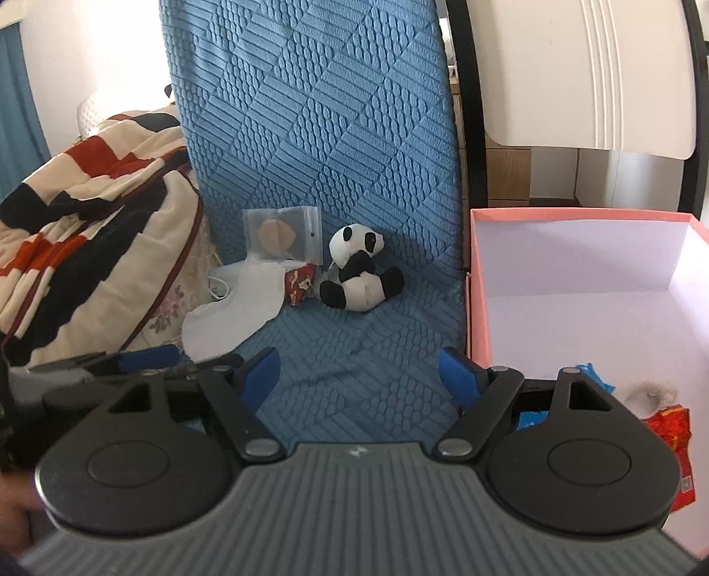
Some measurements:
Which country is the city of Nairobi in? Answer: Kenya
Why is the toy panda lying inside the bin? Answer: The toy panda isn't in the bin; it is sitting on the blue quilted surface.
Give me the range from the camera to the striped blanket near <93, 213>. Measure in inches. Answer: The distance from the camera to the striped blanket near <93, 213> is 15.3 inches.
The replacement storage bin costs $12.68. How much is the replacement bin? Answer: $12.68
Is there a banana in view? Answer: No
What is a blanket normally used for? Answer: Warmth
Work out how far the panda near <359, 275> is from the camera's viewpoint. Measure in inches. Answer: The panda near <359, 275> has a depth from the camera of 15.1 inches.
